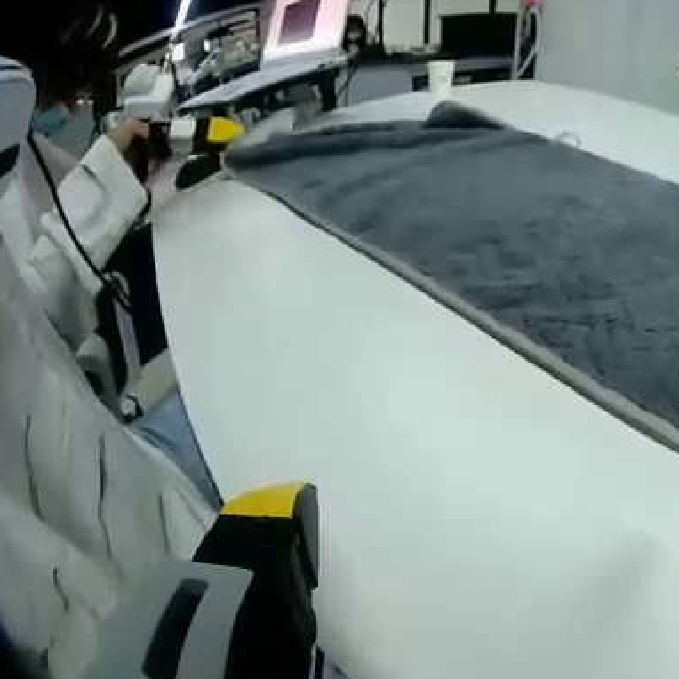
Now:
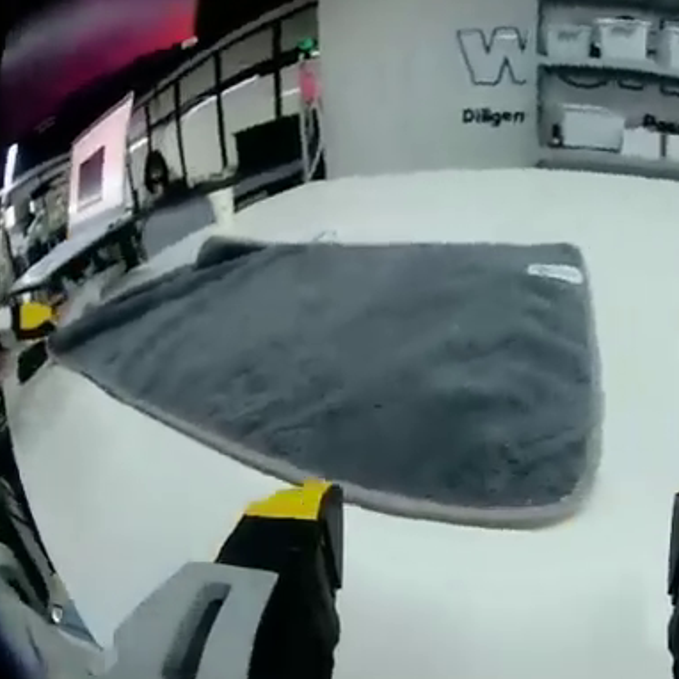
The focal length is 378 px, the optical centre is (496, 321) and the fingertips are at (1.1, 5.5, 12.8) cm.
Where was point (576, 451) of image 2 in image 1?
out of view
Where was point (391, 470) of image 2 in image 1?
[665, 397]
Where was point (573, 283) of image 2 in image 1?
out of view
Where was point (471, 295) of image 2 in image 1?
out of view
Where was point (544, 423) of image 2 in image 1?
out of view
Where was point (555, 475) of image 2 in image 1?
out of view
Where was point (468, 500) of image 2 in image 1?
out of view
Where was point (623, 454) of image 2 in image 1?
out of view
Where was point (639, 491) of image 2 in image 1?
out of view
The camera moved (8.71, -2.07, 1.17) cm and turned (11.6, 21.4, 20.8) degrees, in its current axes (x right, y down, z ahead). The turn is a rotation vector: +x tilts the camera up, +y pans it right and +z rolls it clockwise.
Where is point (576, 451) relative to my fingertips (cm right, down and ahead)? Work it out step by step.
Match in image 1: out of view, so can't triangulate
Estimated depth ≈ 18.6 cm
Right of the camera ≈ 4.2 cm
Down from the camera ≈ 6.8 cm
From the fingertips = (right, down, depth) - fingertips = (4.2, 6.8, 18.6) - (1.1, 5.5, 12.8) = (3.1, 1.3, 5.8) cm
If I closed now, would that point be between the fingertips? no
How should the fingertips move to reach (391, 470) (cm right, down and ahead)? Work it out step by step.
Match in image 1: (665, 397)
Lens distortion: too large to triangulate
Estimated depth ≈ 17.6 cm
Right of the camera ≈ -5.3 cm
Down from the camera ≈ 7.6 cm
From the fingertips = (right, down, depth) - fingertips = (-5.3, 7.6, 17.6) - (1.1, 5.5, 12.8) = (-6.4, 2.1, 4.8) cm
If I closed now, would that point be between the fingertips? no
